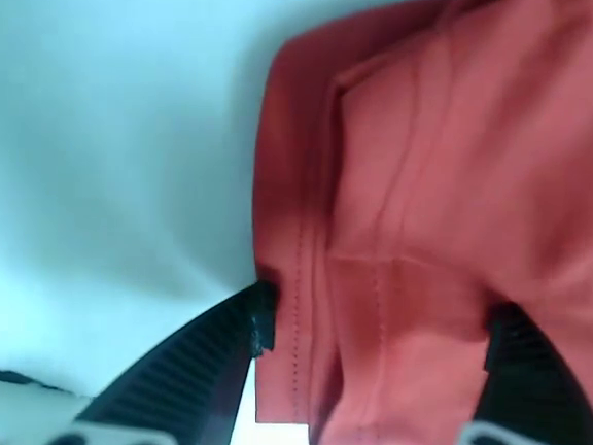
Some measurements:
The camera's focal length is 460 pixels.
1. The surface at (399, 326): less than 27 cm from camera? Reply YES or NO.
YES.
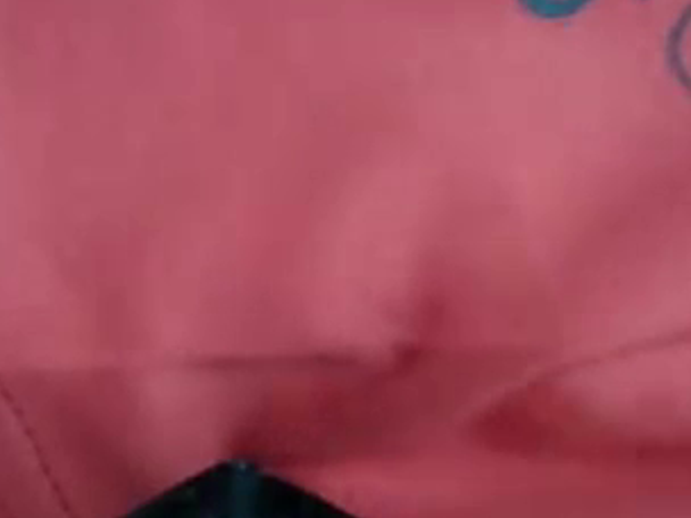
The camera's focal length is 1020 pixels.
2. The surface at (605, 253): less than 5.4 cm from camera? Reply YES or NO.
NO.
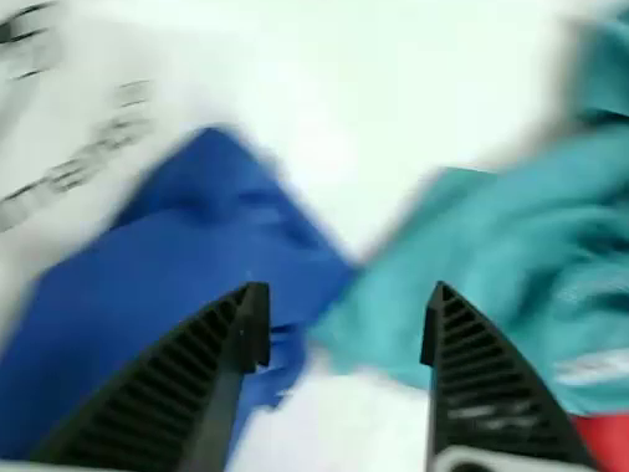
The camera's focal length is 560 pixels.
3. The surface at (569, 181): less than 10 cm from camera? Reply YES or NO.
NO.
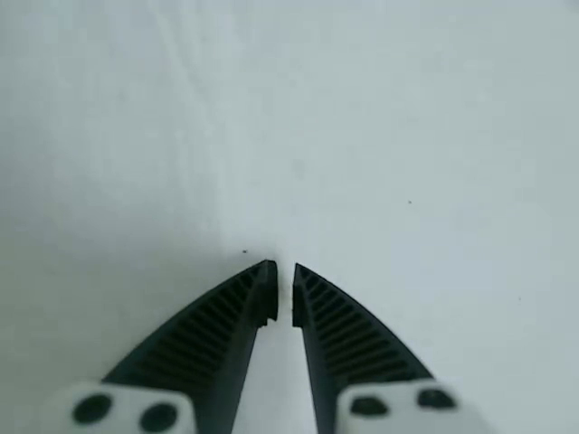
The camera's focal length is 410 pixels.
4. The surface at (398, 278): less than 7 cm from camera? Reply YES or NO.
NO.
